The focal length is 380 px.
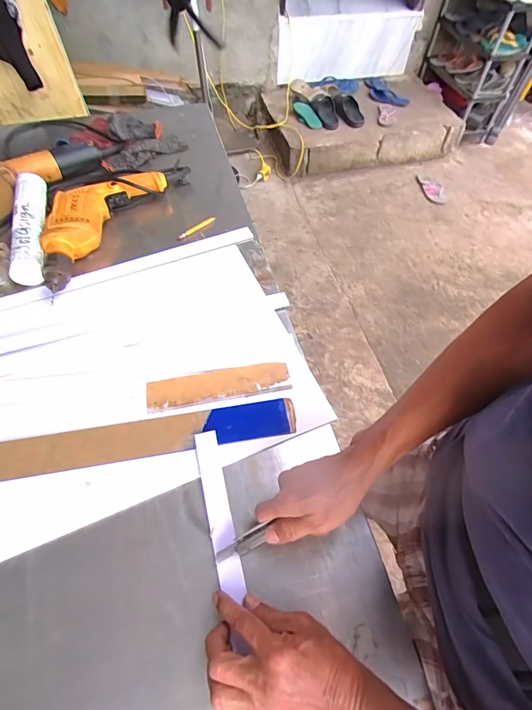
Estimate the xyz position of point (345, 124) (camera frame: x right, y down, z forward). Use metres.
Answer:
(0.427, -1.237, 2.051)

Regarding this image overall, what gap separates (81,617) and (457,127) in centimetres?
249.4

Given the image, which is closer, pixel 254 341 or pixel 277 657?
pixel 277 657

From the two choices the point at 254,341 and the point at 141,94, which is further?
the point at 141,94

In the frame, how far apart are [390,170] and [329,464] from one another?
7.183ft

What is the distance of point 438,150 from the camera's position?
2.126 metres

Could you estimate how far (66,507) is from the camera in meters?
0.447

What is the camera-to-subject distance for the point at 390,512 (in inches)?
21.18

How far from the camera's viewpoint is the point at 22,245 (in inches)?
23.94

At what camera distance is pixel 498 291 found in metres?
1.698

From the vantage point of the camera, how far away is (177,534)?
439mm

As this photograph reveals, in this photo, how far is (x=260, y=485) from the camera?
1.558ft

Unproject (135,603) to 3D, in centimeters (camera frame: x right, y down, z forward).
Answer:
(-13.8, 26.3, 40.4)

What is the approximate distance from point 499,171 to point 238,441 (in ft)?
8.014

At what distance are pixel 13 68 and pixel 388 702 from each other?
1703 mm

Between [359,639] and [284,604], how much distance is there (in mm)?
81

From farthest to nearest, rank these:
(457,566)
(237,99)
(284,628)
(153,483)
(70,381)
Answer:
(237,99), (70,381), (153,483), (284,628), (457,566)

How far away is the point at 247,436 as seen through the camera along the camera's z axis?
0.499 m

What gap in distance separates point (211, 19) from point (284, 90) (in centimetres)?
61.2

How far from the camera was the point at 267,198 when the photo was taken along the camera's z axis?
1.955 metres

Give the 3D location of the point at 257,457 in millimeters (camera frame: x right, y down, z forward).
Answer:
(-11, 131, 488)

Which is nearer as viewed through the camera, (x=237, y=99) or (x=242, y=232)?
(x=242, y=232)

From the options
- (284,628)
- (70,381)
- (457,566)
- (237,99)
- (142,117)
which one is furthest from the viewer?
(237,99)
